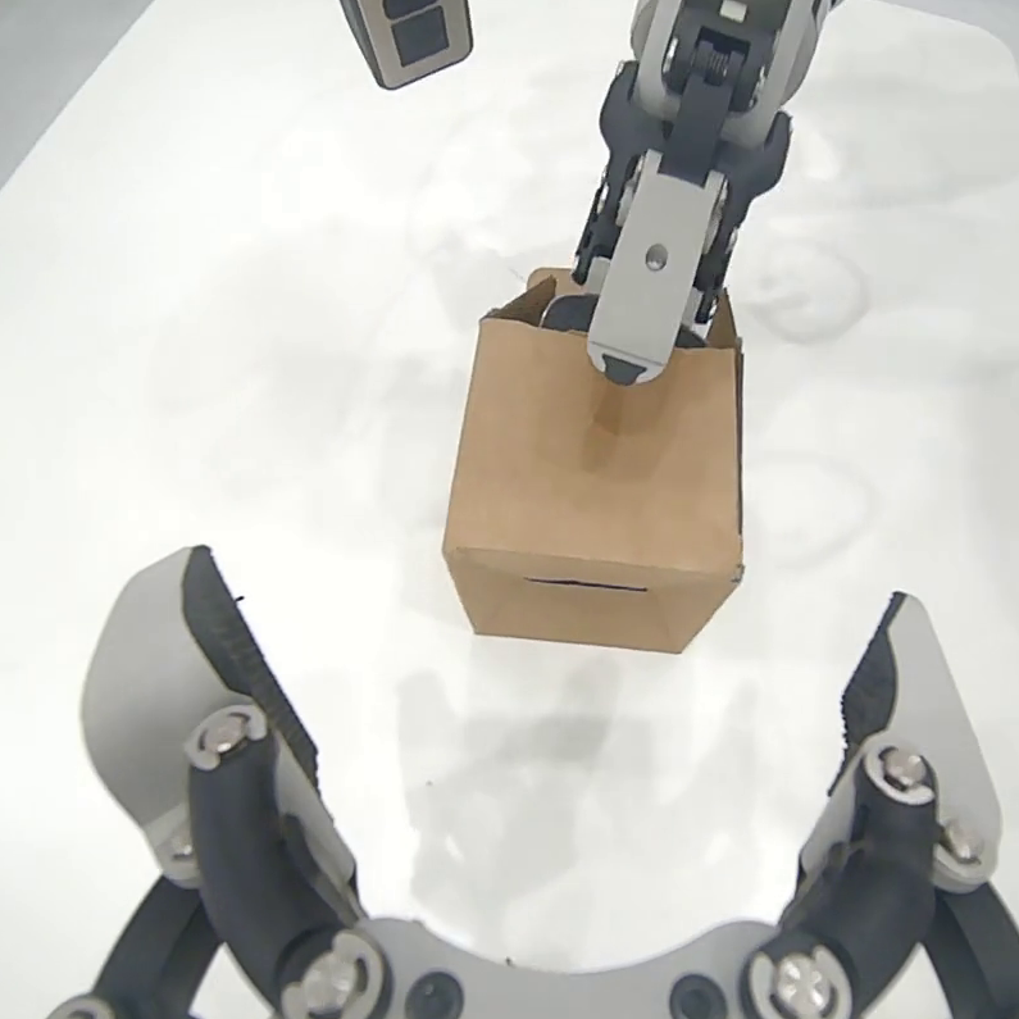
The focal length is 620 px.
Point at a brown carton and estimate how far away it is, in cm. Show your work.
Location: (595, 503)
Edge pixels: (459, 447), (740, 473)
Size in the image = √((740 − 459)² + (473 − 447)²) = 282 px
Actual size ≈ 8.0 cm
Depth = focal length × actual size / size in the image = 620 × 8.0 / 282 = 17.6 cm
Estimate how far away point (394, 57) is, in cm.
18.1
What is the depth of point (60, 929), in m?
0.188
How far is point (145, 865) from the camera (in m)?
0.197
